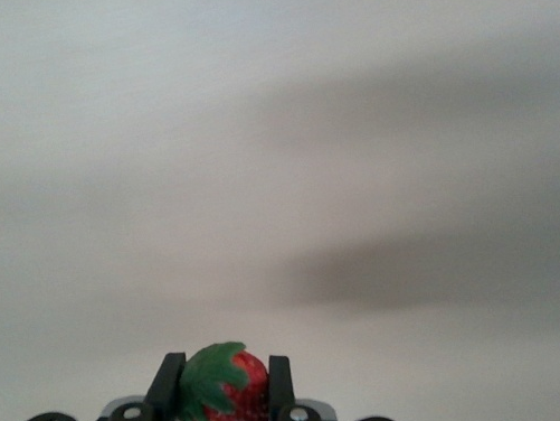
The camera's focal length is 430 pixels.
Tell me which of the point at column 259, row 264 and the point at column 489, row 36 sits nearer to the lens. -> The point at column 489, row 36.
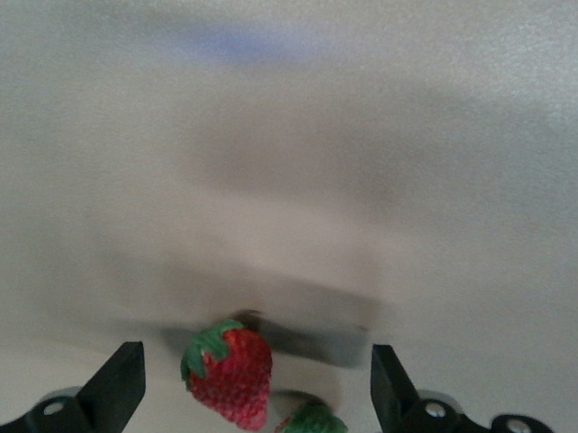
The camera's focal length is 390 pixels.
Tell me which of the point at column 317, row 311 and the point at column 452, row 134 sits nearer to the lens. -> The point at column 452, row 134.
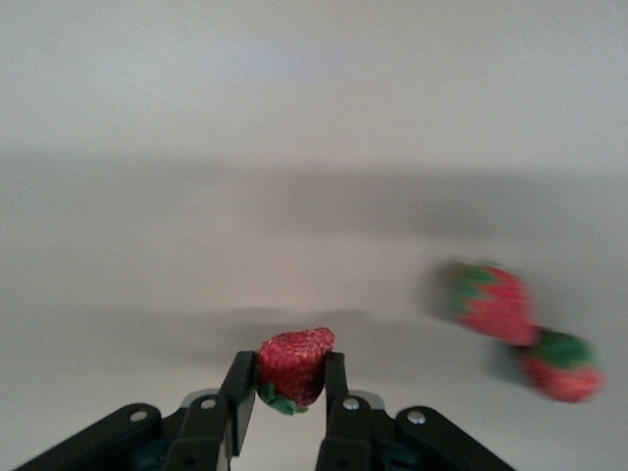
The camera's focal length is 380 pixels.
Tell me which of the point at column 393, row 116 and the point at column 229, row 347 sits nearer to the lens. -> The point at column 393, row 116.
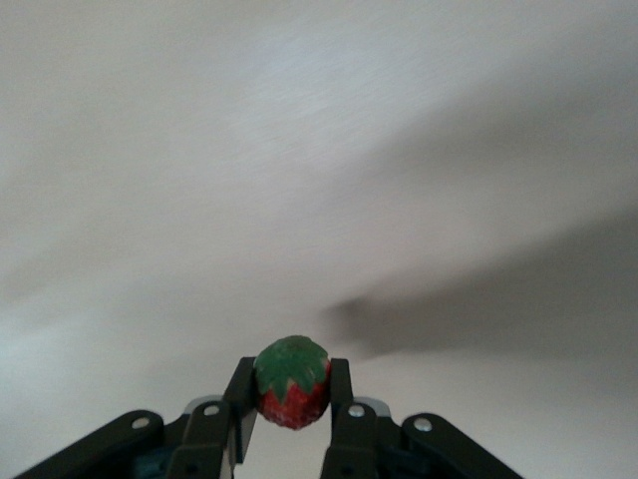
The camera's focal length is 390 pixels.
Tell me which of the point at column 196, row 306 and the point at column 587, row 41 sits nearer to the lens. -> The point at column 587, row 41.
